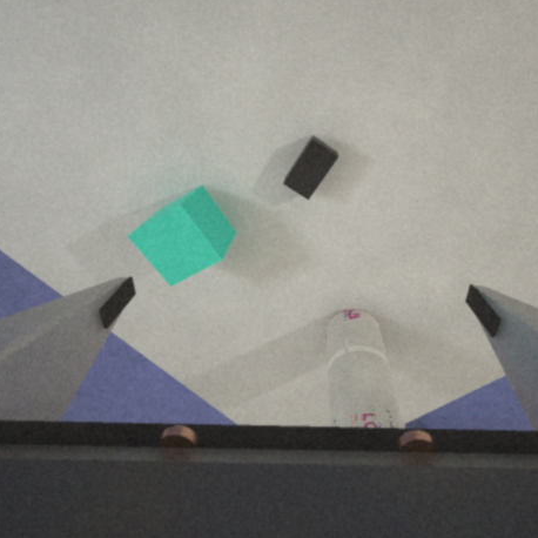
fingertip approach distance the block seen at (185,236): 12.9 centimetres
the block seen at (310,167) distance from lens: 24.8 centimetres
fingertip move to the spot at pixel (199,156): left: 8.4 centimetres, then up: 0.8 centimetres, then forward: 17.8 centimetres
the block seen at (185,236) L/R of the jaws: left
fingertip distance (the spot at pixel (153,195)): 22.2 centimetres
fingertip aim correction toward the block seen at (310,167): right: 0.5 centimetres, then up: 0.4 centimetres
